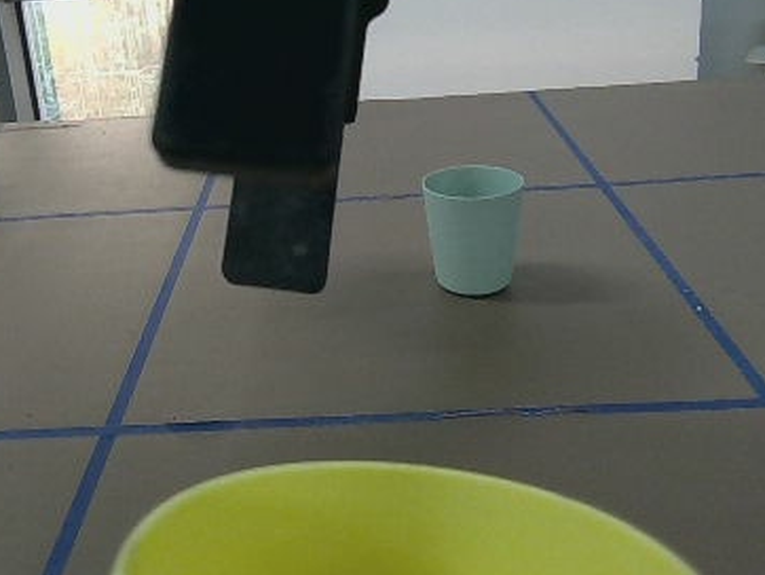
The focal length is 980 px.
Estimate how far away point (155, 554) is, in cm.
14.5
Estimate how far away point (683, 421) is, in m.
0.58
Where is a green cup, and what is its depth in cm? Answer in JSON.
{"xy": [470, 199], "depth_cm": 71.9}
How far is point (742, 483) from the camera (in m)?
0.52
